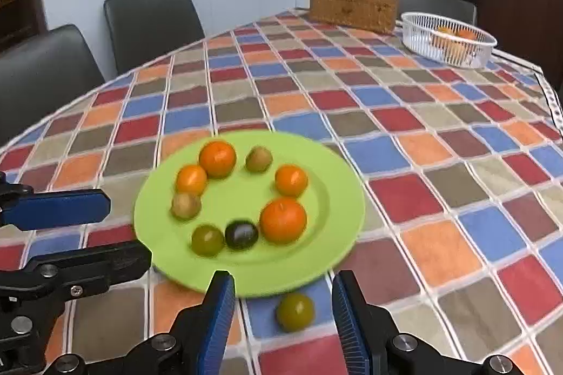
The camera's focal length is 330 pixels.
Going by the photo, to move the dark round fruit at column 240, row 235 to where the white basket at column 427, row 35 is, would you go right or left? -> right
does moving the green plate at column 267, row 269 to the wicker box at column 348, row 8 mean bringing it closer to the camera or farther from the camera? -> farther
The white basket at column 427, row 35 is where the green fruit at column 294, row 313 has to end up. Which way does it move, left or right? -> right
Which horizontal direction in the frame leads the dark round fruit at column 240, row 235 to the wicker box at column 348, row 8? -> right
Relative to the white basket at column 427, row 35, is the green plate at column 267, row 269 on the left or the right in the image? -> left
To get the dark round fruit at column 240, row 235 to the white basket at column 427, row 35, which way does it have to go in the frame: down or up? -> up
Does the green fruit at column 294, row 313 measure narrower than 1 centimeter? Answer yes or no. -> No
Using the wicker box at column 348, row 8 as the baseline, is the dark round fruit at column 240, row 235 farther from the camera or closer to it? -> closer
